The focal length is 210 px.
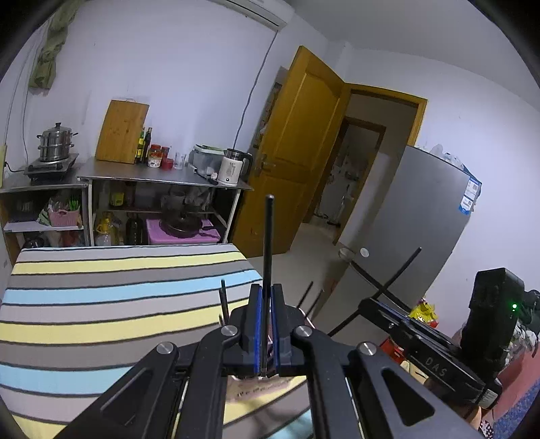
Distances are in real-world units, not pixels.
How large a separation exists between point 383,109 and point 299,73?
1.929 meters

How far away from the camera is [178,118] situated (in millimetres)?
1279

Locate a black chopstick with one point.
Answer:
[268,236]

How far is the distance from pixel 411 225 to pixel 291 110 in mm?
1190

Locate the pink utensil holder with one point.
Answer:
[270,349]

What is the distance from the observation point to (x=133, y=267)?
18.00 inches

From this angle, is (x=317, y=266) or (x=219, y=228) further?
(x=317, y=266)

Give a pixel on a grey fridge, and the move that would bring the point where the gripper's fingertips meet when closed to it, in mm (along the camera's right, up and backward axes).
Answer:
(422, 220), offset (794, 117, -716)

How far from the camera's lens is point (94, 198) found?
3.380ft

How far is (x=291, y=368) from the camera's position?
0.064 meters

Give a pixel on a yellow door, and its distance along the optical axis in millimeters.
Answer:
(304,152), 1724 millimeters

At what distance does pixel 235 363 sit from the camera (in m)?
0.064

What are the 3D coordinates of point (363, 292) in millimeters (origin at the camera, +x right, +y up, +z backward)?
(569, -334, -1100)

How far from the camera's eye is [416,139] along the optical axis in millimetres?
1221

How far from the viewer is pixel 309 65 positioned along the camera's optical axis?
3.989 ft

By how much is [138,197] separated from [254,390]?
4.884 ft

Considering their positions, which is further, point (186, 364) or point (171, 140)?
point (171, 140)

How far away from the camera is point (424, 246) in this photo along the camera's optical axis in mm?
839

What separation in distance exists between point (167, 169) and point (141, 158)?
0.764 feet

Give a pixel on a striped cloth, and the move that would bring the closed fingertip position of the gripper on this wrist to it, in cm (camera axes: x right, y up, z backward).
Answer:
[101, 304], offset (-35.8, -11.3, -19.2)

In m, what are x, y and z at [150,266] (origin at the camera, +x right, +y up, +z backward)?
(-0.317, -0.082, -0.493)

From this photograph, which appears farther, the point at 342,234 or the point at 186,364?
the point at 342,234
